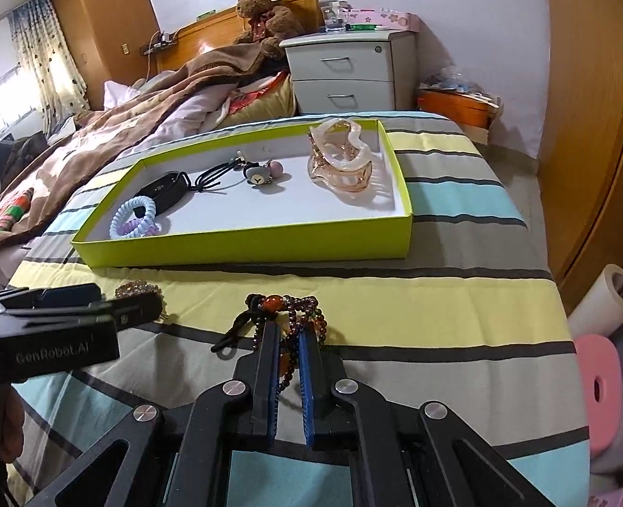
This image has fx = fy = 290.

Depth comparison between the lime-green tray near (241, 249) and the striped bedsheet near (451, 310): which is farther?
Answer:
Of the pair the lime-green tray near (241, 249) and the striped bedsheet near (451, 310), the one farther out is the lime-green tray.
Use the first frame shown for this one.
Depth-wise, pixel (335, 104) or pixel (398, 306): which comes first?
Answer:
Between pixel (335, 104) and pixel (398, 306), the one closer to the camera is pixel (398, 306).
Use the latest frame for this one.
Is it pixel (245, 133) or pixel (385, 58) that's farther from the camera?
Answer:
As for pixel (245, 133) and pixel (385, 58), the farther away is pixel (385, 58).
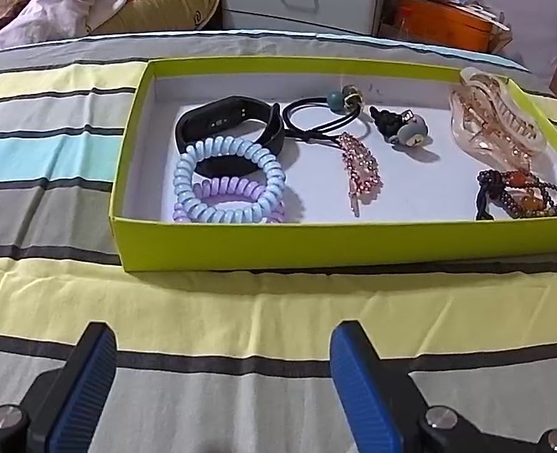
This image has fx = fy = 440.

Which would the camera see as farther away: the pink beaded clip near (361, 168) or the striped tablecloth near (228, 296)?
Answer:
When the pink beaded clip near (361, 168) and the striped tablecloth near (228, 296) are compared by camera distance, the farther is the pink beaded clip.
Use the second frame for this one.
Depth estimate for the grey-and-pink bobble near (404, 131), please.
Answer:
The camera sees the grey-and-pink bobble near (404, 131) at a depth of 25.8cm.
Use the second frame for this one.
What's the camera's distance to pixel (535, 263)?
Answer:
The z-distance from the camera to pixel (535, 263) is 22.0cm.
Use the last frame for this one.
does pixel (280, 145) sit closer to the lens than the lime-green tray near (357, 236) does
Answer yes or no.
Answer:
no
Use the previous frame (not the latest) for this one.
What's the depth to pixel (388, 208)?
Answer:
The depth at pixel (388, 208) is 20.8cm.
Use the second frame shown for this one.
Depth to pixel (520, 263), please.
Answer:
Looking through the camera, pixel (520, 263) is about 21.9cm away.
